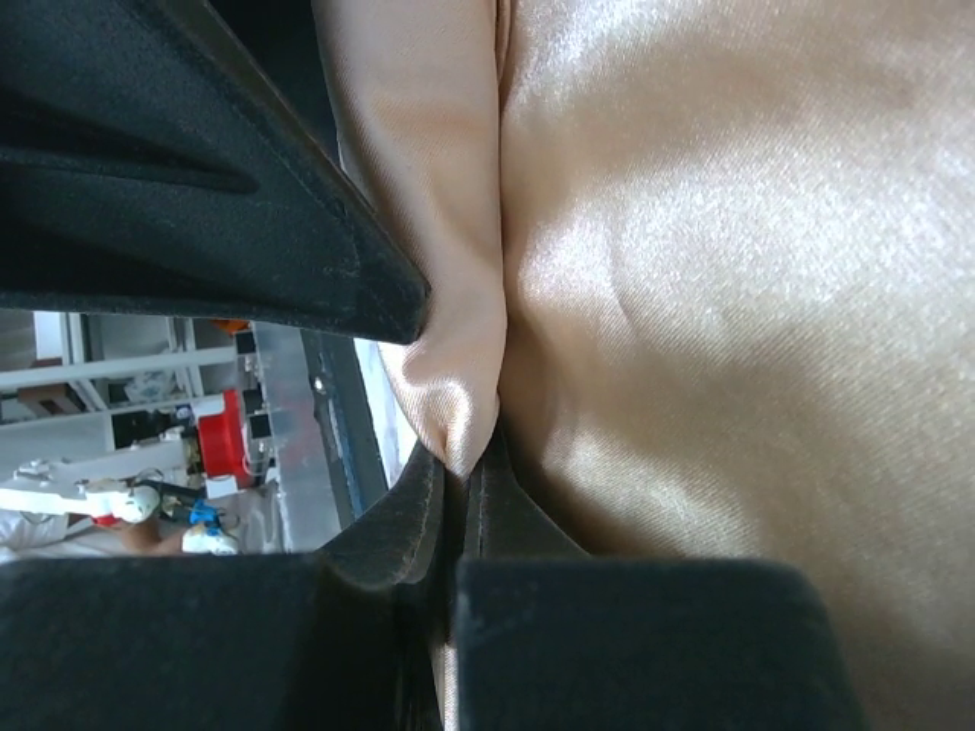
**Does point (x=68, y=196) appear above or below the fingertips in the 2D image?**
above

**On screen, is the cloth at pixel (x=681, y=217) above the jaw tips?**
yes

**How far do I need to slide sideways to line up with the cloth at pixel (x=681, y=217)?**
right 1.3 inches

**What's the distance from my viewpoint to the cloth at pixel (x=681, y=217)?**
about 3.4 inches

